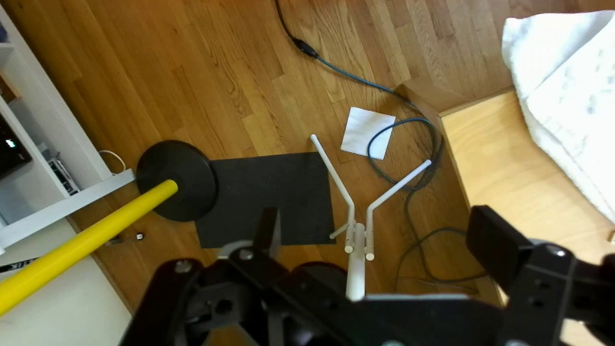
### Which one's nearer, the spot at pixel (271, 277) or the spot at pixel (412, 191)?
spot at pixel (271, 277)

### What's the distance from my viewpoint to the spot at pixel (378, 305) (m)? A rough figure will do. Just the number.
0.1

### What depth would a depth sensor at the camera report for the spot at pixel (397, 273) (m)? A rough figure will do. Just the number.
1.5

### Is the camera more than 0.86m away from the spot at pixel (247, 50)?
yes

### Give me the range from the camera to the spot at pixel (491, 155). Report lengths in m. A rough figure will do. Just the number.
0.5

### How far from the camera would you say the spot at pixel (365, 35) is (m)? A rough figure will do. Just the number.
1.2

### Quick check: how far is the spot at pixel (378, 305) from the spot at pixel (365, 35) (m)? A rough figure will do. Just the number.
1.3

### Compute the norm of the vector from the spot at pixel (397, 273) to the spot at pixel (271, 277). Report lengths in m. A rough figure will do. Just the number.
1.5

